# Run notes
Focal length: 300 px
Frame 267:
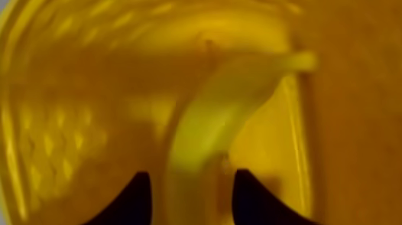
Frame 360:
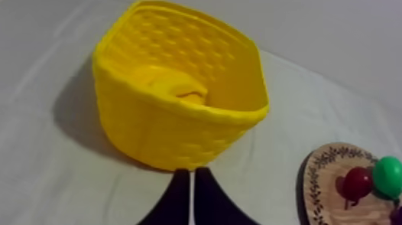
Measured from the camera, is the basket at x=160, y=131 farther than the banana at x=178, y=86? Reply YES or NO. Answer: NO
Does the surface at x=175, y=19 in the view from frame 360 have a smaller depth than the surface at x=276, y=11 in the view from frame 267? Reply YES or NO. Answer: NO
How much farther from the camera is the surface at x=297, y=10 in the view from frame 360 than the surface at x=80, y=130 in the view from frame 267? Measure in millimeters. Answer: 476mm
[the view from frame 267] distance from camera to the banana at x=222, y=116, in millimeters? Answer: approximately 184mm
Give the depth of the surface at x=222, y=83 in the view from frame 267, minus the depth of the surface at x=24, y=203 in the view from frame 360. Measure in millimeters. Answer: -66mm
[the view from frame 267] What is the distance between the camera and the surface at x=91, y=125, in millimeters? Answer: approximately 170mm
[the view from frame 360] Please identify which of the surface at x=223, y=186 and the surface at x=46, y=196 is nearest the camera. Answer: the surface at x=46, y=196
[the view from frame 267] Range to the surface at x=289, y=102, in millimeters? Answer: approximately 191mm
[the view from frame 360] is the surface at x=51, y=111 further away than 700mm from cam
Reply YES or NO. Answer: NO
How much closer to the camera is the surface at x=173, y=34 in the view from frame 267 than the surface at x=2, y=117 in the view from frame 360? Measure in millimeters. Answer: 137mm
